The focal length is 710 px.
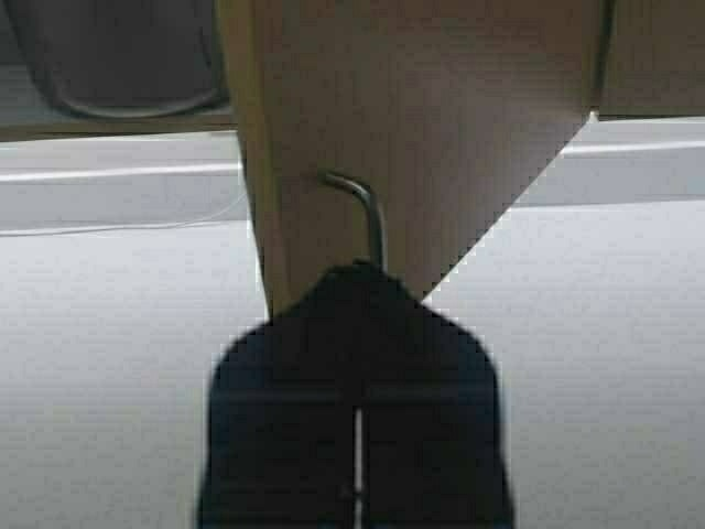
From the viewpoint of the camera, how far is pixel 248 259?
3.085ft

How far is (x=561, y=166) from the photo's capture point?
3.011ft

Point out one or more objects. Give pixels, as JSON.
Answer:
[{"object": "pot", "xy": [120, 55]}]
